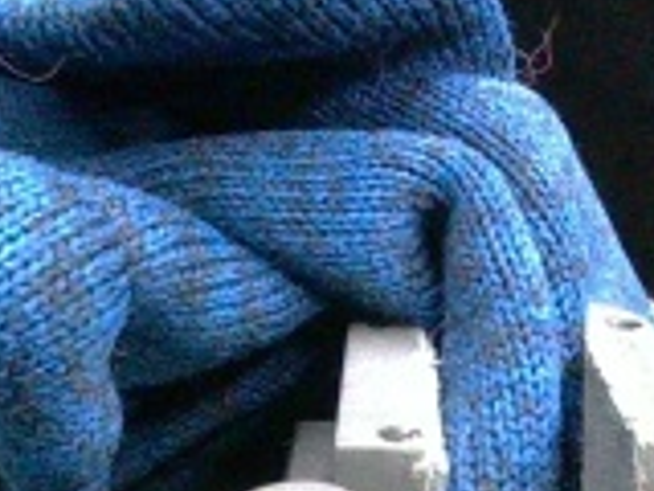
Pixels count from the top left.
Prompt: What depth would a depth sensor at the camera report for the blue knit at pixel (59,239)? Use mm. No need to be exact. Number only.
Response: 82

Prompt: What's the depth of point (263,431) in this frame? Use mm. No need to be exact. Number only.
Response: 117

Prompt: Estimate depth: point (590,231). Use mm. No need to be exact. Number only.
Response: 106

Prompt: camera to point (455,362) distance pls
Use mm. No need to be exact. Number only.
Response: 92

Prompt: Give me the range from the camera to point (468,353). Use mm. No need to be exact. Number only.
Response: 91

Prompt: What distance separates point (606,431) from the camera? Use mm. No need to be exact. Number only.
Response: 82

